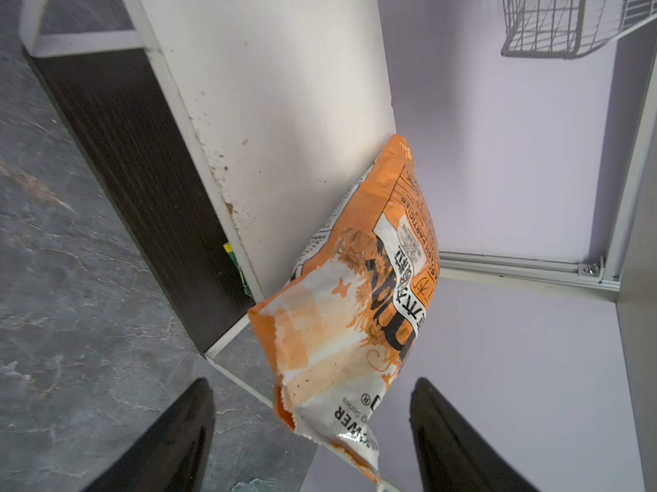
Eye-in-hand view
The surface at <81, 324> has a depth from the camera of 21.7 centimeters.
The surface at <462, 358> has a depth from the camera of 55.2 centimeters.
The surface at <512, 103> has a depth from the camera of 38.9 centimeters.
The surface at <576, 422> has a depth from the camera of 44.5 centimeters.
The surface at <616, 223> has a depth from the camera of 41.6 centimeters.
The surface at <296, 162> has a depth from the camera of 16.1 centimeters.
